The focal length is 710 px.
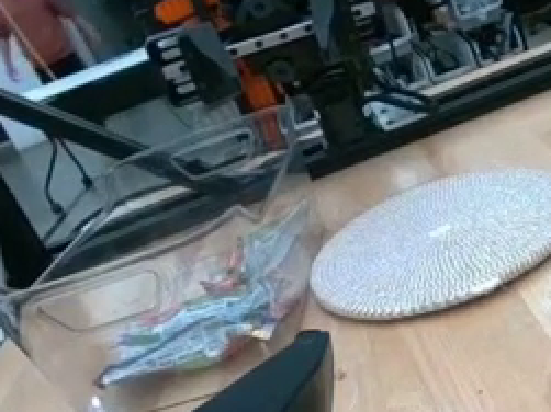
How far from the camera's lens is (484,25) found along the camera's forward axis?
7.515ft

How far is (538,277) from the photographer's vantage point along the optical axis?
405 millimetres

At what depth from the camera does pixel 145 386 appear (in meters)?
0.46

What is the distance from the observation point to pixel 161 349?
45.4 cm

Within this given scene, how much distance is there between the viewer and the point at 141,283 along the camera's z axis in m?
0.45

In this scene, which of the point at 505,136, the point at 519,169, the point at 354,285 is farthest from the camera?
the point at 505,136

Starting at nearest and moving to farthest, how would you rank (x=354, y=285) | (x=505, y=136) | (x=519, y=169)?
(x=354, y=285) < (x=519, y=169) < (x=505, y=136)

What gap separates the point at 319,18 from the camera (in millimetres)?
553

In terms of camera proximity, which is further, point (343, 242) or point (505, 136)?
point (505, 136)

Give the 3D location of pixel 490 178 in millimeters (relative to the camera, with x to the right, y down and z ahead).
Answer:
(173, -22, 550)

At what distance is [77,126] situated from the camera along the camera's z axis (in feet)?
2.42

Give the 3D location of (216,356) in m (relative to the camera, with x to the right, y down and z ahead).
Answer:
(-0.035, 0.095, 0.452)

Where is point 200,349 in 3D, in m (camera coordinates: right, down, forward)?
(-0.044, 0.090, 0.452)

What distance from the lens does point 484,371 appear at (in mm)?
352

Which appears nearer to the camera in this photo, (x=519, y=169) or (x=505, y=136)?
(x=519, y=169)

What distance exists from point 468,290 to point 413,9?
211.0cm

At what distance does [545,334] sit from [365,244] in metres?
0.20

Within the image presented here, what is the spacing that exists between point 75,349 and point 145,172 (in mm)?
334

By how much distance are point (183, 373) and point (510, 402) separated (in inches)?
8.41

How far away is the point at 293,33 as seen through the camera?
58.6 centimetres

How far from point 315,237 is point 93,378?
202mm

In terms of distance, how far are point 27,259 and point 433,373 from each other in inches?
21.08
